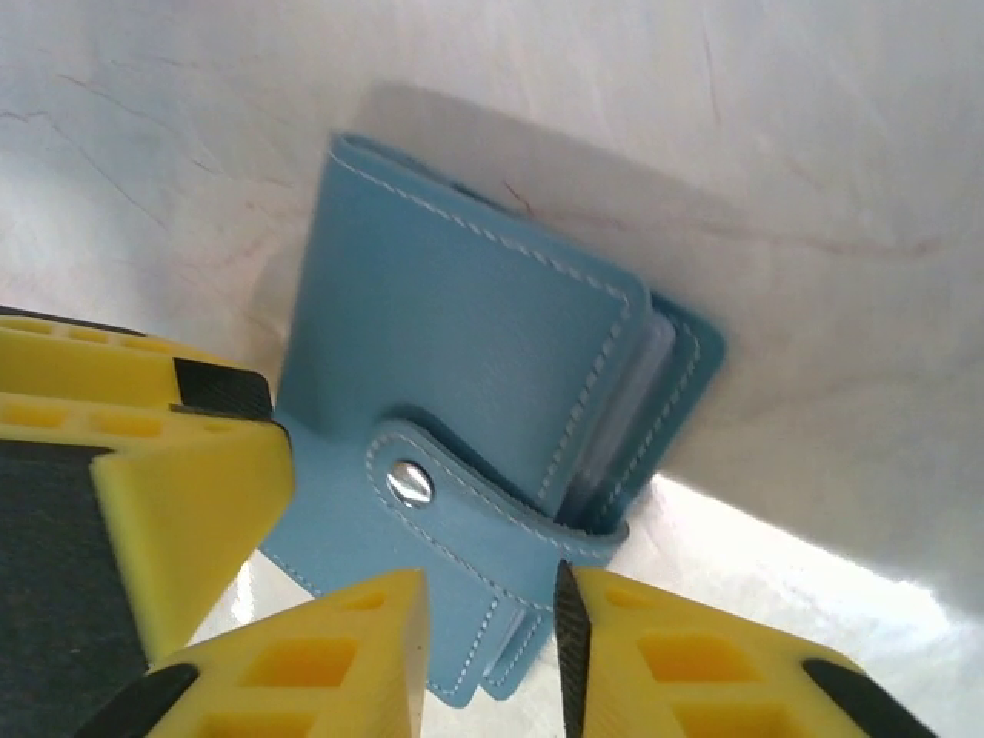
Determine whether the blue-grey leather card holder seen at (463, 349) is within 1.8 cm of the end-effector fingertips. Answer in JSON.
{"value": false}
